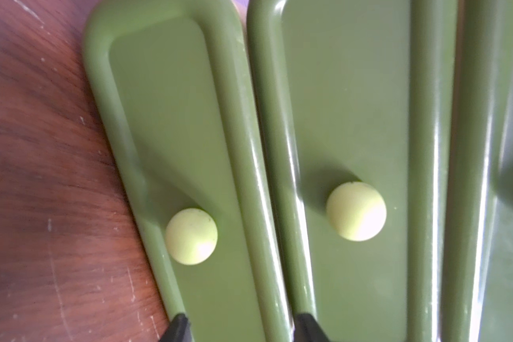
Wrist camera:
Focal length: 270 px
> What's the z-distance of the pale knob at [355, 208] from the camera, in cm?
Around 11 cm
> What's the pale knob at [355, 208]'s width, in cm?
Around 2 cm
